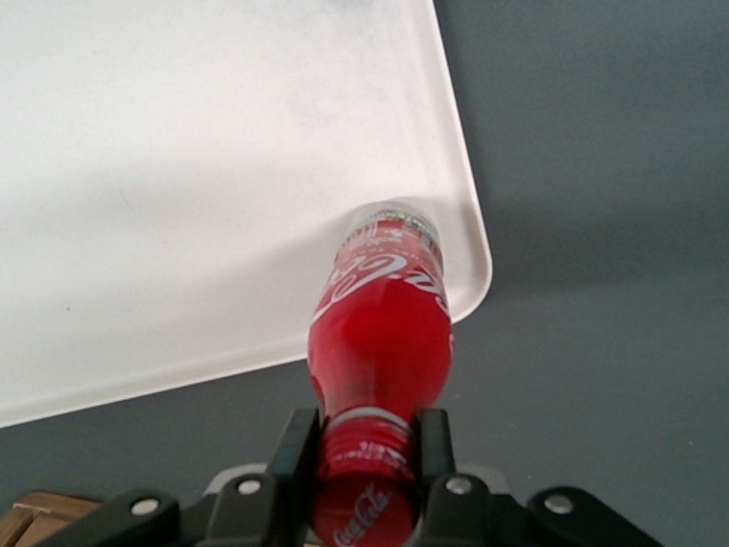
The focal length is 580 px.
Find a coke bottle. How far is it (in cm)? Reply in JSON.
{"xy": [380, 333], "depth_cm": 18.4}
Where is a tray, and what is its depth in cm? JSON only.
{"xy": [139, 140], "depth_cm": 29.3}
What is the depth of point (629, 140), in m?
0.298
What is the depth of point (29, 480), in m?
0.379
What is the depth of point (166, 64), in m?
0.280
